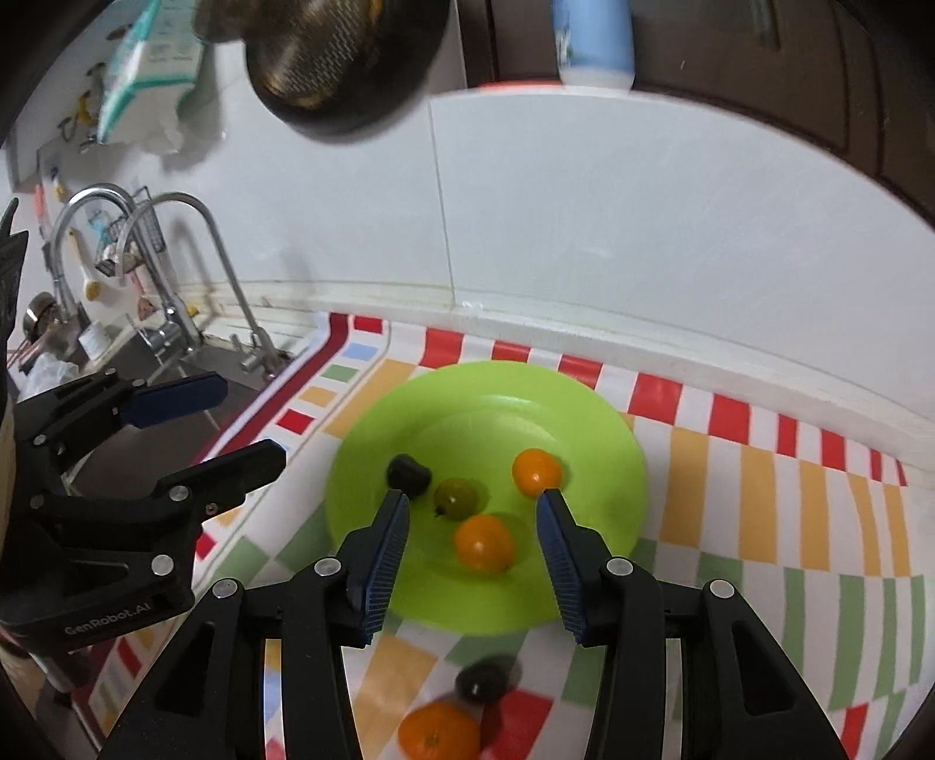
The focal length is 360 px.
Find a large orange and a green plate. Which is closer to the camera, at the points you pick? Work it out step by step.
Large orange: pixel (485, 545), depth: about 18.5 cm
Green plate: pixel (462, 420), depth: about 28.4 cm
Comparison: 18.5 < 28.4
Closer: large orange
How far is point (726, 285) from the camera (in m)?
0.220
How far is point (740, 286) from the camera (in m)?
0.214
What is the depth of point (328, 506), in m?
0.221
